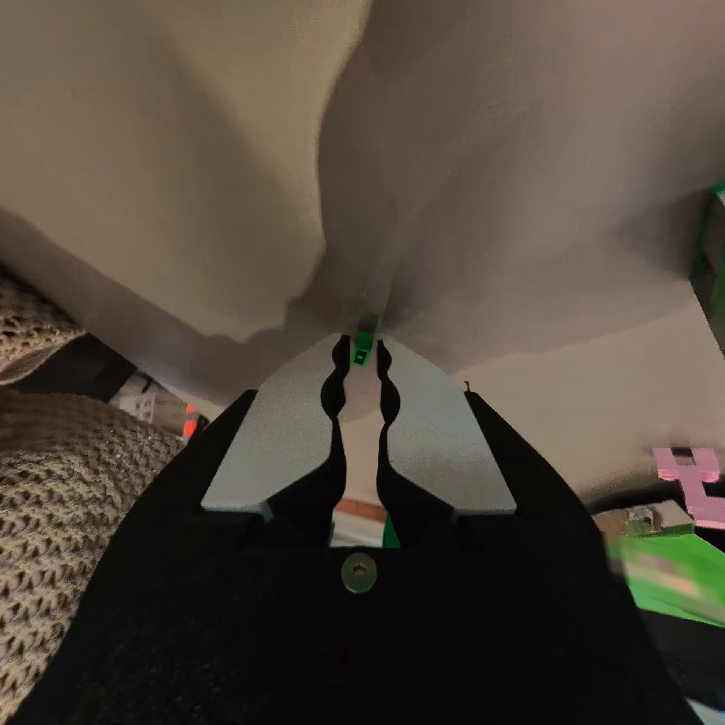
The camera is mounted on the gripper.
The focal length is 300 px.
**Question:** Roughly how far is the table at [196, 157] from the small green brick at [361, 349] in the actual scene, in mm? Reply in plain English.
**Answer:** The Euclidean distance from the table at [196, 157] to the small green brick at [361, 349] measures 92 mm.

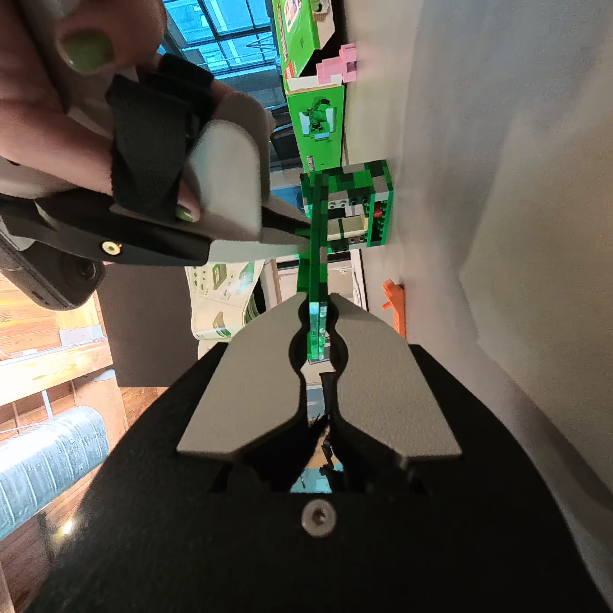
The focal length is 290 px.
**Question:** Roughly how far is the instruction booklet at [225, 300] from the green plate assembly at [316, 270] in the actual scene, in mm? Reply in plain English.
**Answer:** The Euclidean distance from the instruction booklet at [225, 300] to the green plate assembly at [316, 270] measures 429 mm.

